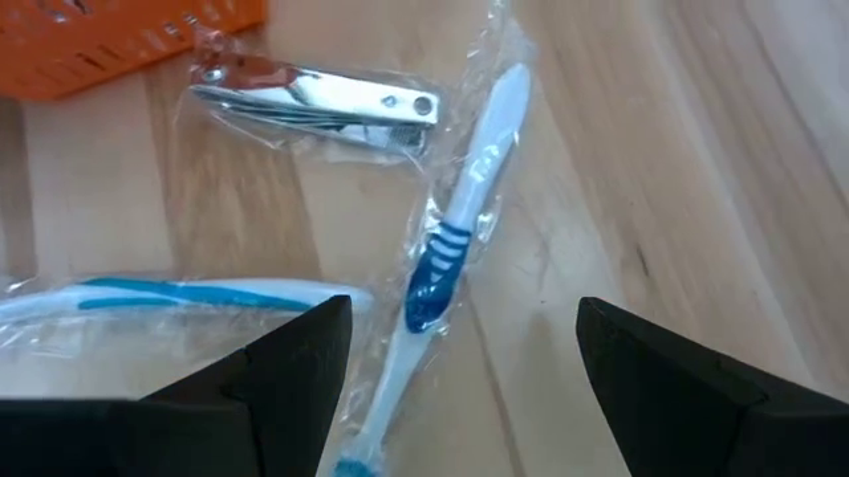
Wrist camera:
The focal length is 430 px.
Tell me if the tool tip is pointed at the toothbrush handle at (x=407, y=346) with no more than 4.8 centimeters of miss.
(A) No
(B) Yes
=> (B)
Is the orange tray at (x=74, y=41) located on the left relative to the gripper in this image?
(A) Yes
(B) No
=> (A)
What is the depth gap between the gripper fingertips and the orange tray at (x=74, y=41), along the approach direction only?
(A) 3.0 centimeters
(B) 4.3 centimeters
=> (B)
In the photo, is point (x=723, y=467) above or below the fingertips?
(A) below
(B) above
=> (A)
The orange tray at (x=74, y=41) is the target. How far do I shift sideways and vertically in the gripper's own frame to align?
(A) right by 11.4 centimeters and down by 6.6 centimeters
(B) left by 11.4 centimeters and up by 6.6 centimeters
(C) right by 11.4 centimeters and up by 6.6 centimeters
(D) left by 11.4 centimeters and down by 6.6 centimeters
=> (B)
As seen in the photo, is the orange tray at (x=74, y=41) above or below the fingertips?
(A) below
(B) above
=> (B)
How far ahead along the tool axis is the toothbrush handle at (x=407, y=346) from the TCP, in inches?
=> 0.3 inches.
